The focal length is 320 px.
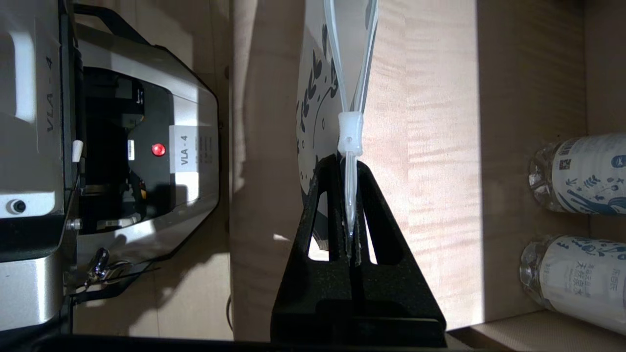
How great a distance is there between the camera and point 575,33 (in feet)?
1.102

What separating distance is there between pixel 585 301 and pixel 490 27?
0.811ft

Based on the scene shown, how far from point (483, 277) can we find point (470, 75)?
18.3 cm

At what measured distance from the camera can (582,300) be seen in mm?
243

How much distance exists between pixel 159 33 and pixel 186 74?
333 millimetres

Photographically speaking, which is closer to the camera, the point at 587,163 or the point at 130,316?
the point at 587,163

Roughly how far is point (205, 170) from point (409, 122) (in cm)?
55.1

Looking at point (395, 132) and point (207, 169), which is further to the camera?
point (207, 169)

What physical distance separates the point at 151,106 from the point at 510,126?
26.11 inches

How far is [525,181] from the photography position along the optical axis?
0.302m

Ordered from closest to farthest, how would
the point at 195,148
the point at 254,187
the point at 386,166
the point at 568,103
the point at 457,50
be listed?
the point at 254,187 → the point at 386,166 → the point at 457,50 → the point at 568,103 → the point at 195,148

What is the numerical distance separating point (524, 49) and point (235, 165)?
0.299m

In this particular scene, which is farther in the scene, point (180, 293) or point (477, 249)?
point (180, 293)

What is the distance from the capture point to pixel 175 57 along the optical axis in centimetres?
69.3

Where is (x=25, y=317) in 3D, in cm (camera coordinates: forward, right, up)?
(24.5, -22.8, -11.0)

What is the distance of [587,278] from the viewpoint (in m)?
0.240

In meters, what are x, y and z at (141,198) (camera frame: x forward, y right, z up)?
(0.681, -0.379, -0.046)

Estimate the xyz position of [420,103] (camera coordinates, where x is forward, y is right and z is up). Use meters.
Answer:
(0.263, 0.088, 0.061)

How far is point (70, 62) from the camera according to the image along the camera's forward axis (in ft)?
0.943

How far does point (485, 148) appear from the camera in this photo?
0.286m

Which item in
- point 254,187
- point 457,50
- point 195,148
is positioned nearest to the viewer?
point 254,187

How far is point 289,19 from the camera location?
227 millimetres

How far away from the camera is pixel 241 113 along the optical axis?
22.9cm
